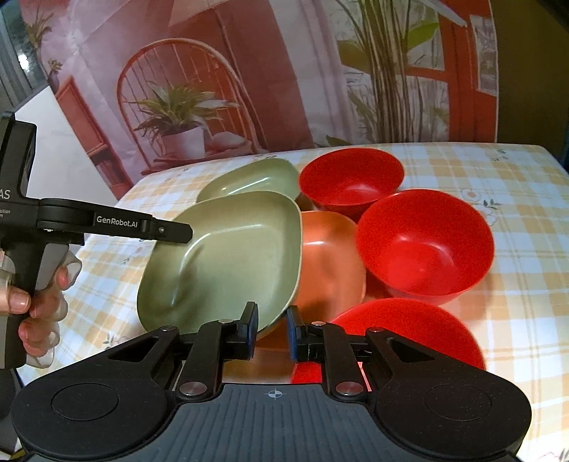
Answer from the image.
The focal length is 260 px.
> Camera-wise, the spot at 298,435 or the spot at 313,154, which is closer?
The spot at 298,435
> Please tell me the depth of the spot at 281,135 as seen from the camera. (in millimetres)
550 mm
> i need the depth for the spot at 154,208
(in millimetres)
473 mm
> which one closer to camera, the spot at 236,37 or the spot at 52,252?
The spot at 52,252
